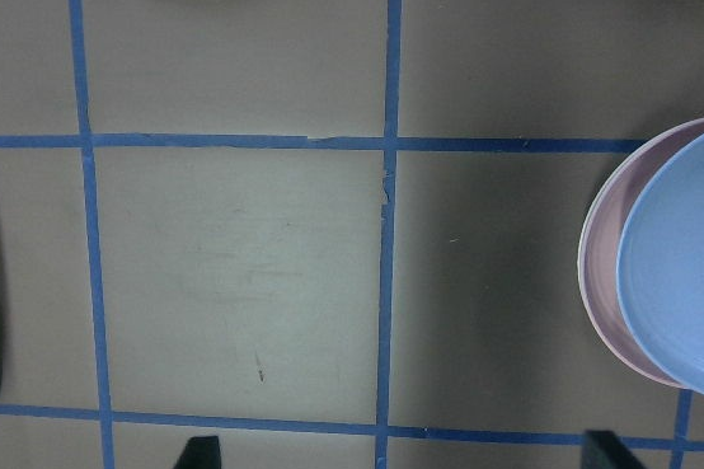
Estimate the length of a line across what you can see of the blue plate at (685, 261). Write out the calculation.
Real size ≈ 17.7 cm
Edge pixels: (685, 146), (685, 384)
Apparent size = 384 - 146 = 238 px
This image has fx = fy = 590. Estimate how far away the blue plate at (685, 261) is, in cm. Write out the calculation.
Distance from the camera = focal length × real size / apparent size = 590 × 17.7 / 238 = 43.9 cm
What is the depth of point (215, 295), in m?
0.487
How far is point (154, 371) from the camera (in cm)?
50.4
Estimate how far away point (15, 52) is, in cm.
46.2
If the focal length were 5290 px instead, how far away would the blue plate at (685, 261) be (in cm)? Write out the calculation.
Distance from the camera = focal length × real size / apparent size = 5290 × 17.7 / 238 = 393.4 cm
